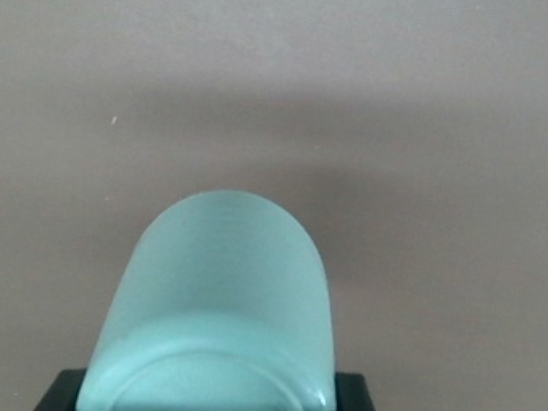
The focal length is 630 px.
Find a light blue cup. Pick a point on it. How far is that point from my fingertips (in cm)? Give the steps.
Where the fingertips would meet: at (216, 403), depth ≈ 16.4 cm
Light blue cup: at (208, 395), depth ≈ 12.8 cm
Forward = object depth − fingertip depth = 12.8 − 16.4 = -3.6 cm
Right of the fingertips ≈ 0.1 cm
Down from the fingertips ≈ -1.5 cm
Distance = √(forward² + right² + down²) = √((-3.6)² + 0.1² + (-1.5)²) = 3.9 cm
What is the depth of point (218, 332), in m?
0.128
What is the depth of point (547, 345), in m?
0.461
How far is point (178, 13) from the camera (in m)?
0.418
